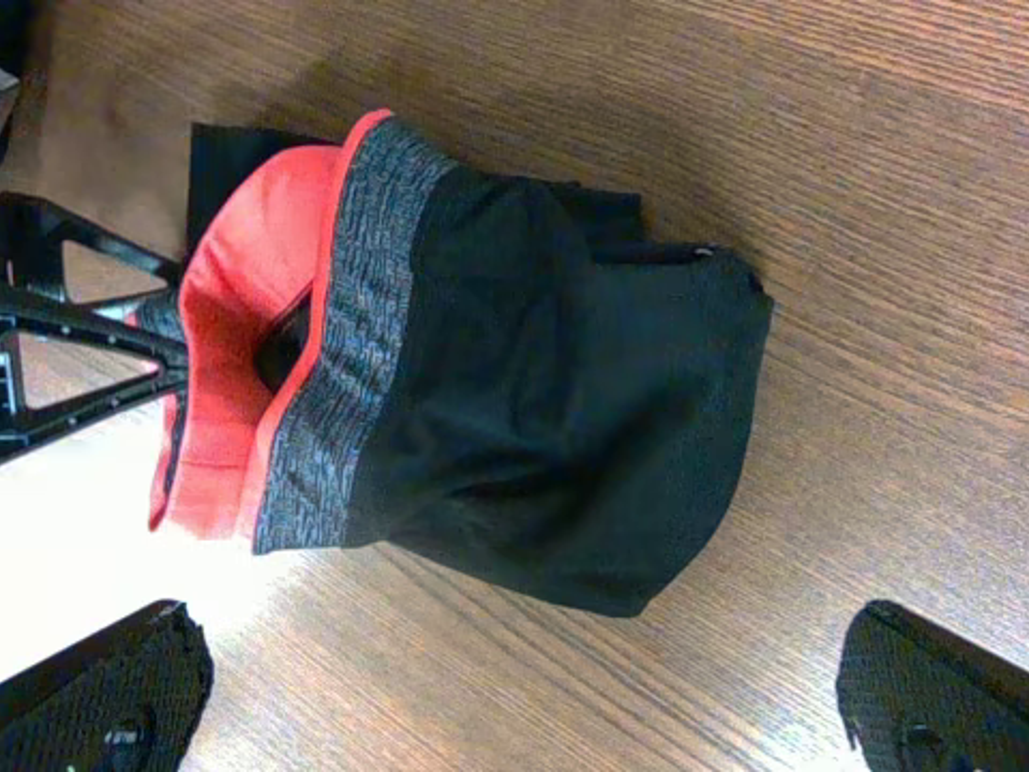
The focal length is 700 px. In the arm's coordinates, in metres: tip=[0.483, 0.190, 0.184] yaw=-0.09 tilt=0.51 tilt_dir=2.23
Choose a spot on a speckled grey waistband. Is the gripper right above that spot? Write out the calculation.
Speckled grey waistband: at (395, 170)
Going straight down, the gripper lands at: (692, 453)
Offset right in the image ≈ -0.096 m
Offset up in the image ≈ 0.100 m
Image right, in the arm's axes = (cos(yaw), sin(yaw)) = (cos(-0.09), sin(-0.09)) = (0.996, -0.090)
Image up, in the arm's axes = (-sin(yaw), cos(yaw)) = (0.090, 0.996)
Move = offset right × image right + offset up × image up = -0.096 × (0.996, -0.090) + 0.100 × (0.090, 0.996) = (-0.087, 0.108) m
Target = tip + move = (0.483, 0.190) + (-0.087, 0.108) = (0.396, 0.298) m
Distance to move = √((-0.087)² + 0.108²) = 0.139 m
Lined up (within 0.02 m)? 0.139 ≥ 0.02, so no
